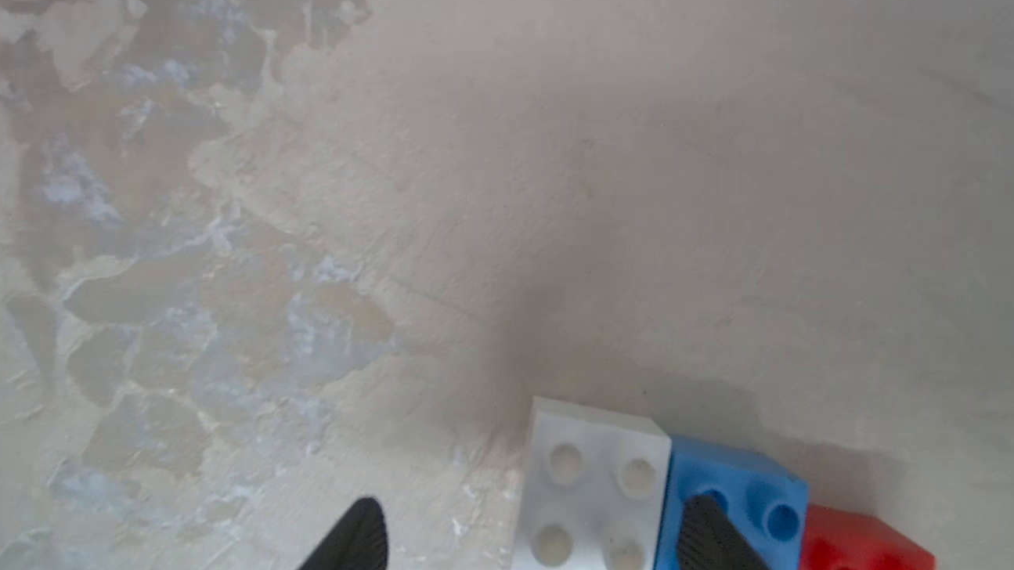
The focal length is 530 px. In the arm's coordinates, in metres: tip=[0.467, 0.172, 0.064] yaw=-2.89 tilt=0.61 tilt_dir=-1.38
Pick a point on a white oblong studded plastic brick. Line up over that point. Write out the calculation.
White oblong studded plastic brick: pixel (600, 456)
Spot straight below the gripper: (530, 489)
Error right in the picture ≈ 0.016 m
Error up in the picture ≈ 0.007 m
Picture right, in the arm's axes = (cos(yaw), sin(yaw)) = (cos(-2.89), sin(-2.89)) = (-0.969, -0.249)
Picture up, in the arm's axes = (-sin(yaw), cos(yaw)) = (0.249, -0.969)
Move = error right * picture right + error up * picture up = 0.016 * (-0.969, -0.249) + 0.007 * (0.249, -0.969) = (-0.014, -0.011) m
Target = tip + move = (0.467, 0.172) + (-0.014, -0.011) = (0.453, 0.161) m
Length of the move = sqrt((-0.014)^2 + (-0.011)^2) = 0.018 m
Lined up already (within 0.02 m)? 0.018 < 0.02, so yes
